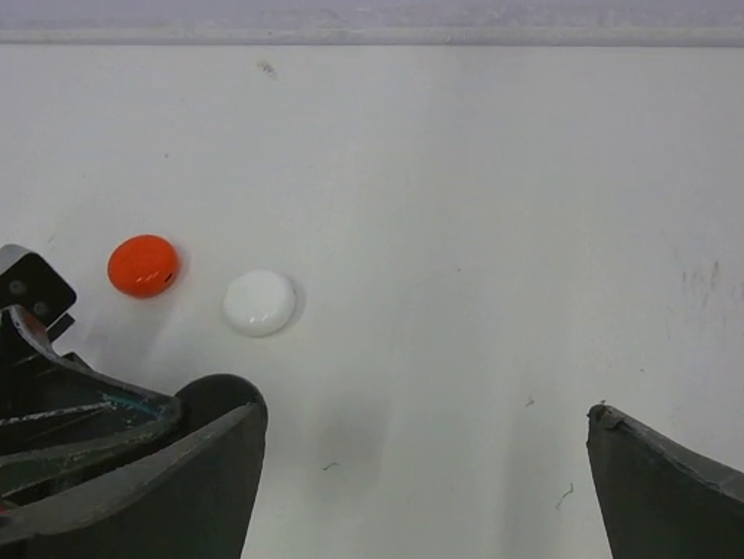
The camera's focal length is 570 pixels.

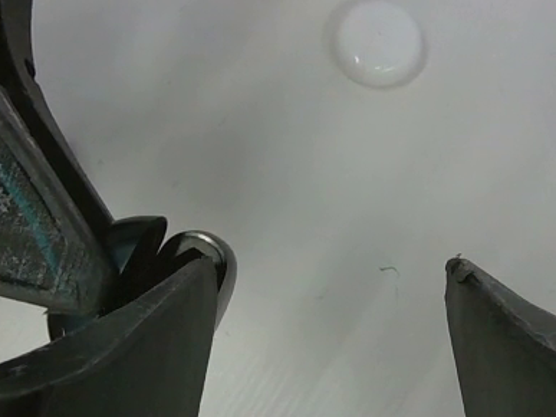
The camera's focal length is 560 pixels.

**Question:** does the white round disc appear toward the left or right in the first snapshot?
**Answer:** left

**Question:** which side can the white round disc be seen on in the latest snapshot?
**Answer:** right

